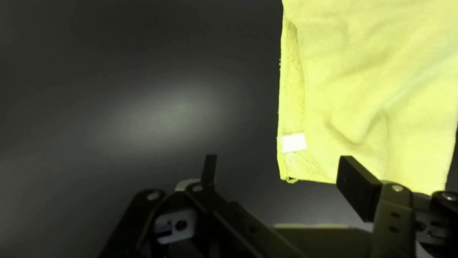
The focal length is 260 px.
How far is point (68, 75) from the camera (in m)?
0.37
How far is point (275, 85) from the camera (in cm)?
30.3
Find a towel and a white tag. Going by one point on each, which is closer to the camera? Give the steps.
Towel: pixel (394, 71), depth ≈ 24.9 cm
White tag: pixel (293, 143), depth ≈ 30.4 cm
Depths: 24.9 < 30.4
Closer to the camera: towel
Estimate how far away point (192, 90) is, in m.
0.35
